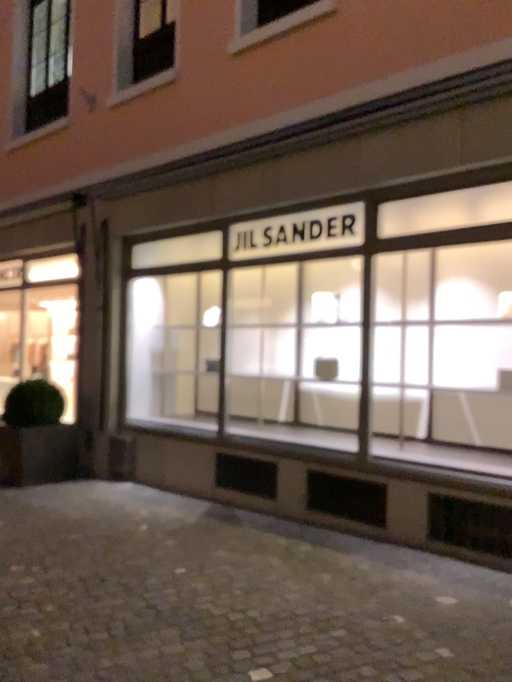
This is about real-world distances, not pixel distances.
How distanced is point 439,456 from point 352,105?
8.26 feet

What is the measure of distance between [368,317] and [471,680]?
2.71m

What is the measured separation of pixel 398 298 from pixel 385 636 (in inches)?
98.0

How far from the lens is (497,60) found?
4009 millimetres

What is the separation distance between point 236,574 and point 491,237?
2574 millimetres

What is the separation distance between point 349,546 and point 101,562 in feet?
5.15

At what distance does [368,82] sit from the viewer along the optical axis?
478cm

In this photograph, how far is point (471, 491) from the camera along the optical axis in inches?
170

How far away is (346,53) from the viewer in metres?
4.92

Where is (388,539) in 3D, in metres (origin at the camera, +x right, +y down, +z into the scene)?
(0.89, 1.34, 4.66)

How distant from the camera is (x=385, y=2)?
474 cm

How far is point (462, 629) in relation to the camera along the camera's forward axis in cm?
318

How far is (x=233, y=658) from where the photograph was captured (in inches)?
116

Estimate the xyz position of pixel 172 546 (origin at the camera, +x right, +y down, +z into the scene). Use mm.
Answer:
(-543, 1336, 4530)

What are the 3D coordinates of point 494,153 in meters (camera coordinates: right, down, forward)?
(1.43, -1.12, 4.14)

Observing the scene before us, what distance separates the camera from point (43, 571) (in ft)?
13.3

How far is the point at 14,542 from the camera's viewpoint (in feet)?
15.3

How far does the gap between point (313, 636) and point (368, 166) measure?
10.1ft
